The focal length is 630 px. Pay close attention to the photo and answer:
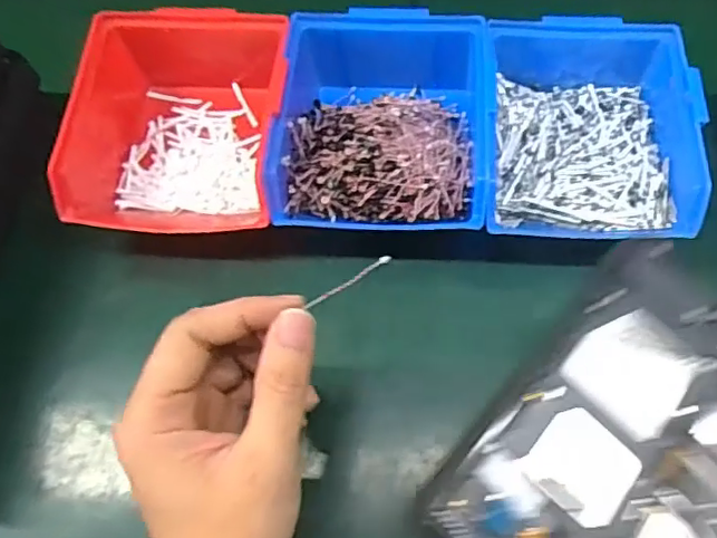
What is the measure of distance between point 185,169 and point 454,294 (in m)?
0.187

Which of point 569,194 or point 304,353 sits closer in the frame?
point 304,353

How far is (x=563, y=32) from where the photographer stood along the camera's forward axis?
37.0cm

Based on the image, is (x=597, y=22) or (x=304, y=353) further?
(x=597, y=22)

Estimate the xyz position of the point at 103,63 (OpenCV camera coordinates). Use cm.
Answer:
(-15.0, -12.3, 39.3)

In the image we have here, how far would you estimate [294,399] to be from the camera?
10.24 inches

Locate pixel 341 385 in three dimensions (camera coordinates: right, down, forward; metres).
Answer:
(-0.009, 0.068, 0.373)

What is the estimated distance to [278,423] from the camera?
25.4cm

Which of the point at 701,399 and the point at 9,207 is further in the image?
the point at 9,207

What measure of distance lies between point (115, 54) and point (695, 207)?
0.357 m

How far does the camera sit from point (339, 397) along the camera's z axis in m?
0.372

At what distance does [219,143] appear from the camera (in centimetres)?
42.0

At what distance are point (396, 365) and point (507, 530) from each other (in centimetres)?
17.3

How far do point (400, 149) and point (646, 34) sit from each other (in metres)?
0.168

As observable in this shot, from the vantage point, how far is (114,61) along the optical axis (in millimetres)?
405

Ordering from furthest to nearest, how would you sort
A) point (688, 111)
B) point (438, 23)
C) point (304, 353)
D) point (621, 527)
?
point (438, 23) → point (688, 111) → point (304, 353) → point (621, 527)

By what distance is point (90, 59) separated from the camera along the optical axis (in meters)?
0.382

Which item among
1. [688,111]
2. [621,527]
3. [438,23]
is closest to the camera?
[621,527]

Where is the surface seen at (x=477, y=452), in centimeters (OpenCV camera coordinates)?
(4.3, 6.5, 22.0)

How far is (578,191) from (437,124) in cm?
9.9

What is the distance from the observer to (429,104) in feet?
1.331

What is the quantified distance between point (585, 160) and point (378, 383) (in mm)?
187

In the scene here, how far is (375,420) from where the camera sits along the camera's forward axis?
37.3cm
